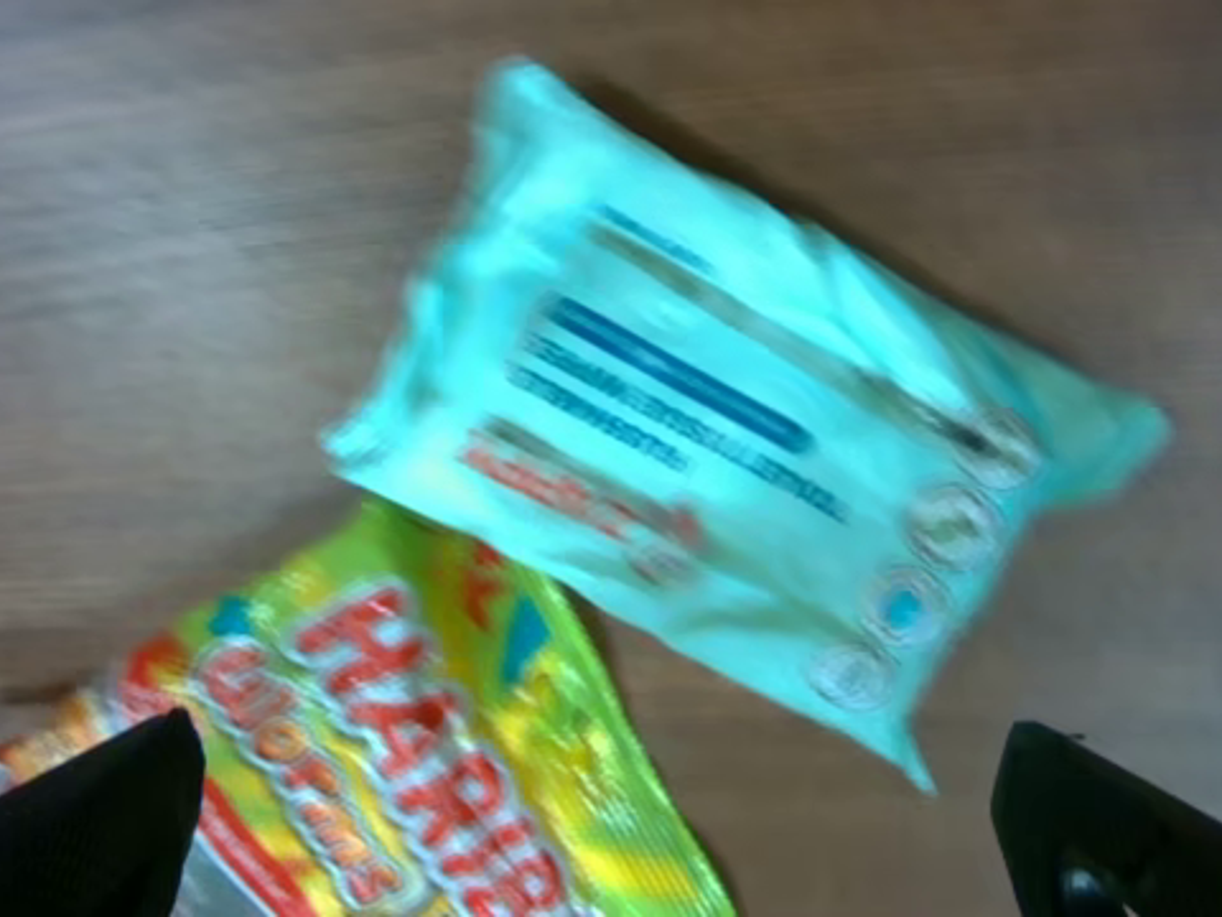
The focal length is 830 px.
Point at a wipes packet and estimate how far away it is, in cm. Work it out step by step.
Position in the image: (683, 406)
Edge pixels: (428, 264), (995, 577)
Apparent size = sqrt((995 - 428)^2 + (577 - 264)^2) = 648 px
Physical size: about 11.2 cm
Depth = focal length * physical size / apparent size = 830 * 11.2 / 648 = 14.3 cm
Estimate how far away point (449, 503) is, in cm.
15.3
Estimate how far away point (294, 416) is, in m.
0.180
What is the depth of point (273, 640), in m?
0.162
